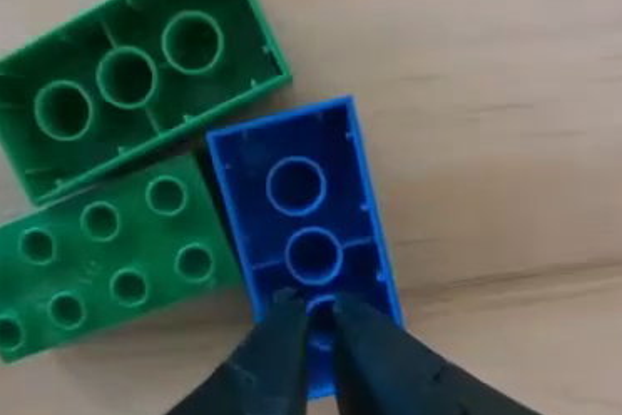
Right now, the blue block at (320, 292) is 0.5 centimetres from the gripper tips.
